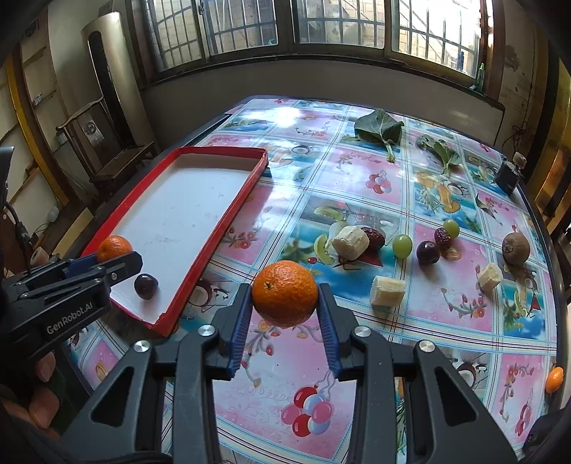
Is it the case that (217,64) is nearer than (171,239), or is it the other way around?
(171,239)

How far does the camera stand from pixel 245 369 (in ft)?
0.530

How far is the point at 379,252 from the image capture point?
0.226m

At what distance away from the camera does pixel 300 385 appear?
0.491 feet

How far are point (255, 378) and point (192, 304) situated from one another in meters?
0.099

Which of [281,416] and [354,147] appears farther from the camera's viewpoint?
[354,147]

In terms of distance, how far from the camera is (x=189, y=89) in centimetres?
128.4

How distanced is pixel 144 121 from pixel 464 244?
7.039 ft

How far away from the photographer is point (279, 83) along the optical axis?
1.114 metres

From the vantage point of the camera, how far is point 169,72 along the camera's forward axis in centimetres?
130.0

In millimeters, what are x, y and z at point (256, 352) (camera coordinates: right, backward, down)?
(-23, -171, 102)

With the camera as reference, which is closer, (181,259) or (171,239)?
(181,259)

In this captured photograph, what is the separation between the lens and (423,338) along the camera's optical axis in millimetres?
159

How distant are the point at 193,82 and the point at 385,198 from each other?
1.653 metres

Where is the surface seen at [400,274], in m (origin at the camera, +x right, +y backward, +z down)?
(0.124, -0.207, 0.041)

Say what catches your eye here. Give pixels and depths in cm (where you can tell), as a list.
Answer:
- small black box [506, 176]
- kiwi [515, 247]
- small orange fruit [554, 379]
- tray [228, 221]: 25.3 cm

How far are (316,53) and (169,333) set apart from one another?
1.465 m

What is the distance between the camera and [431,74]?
0.730 m
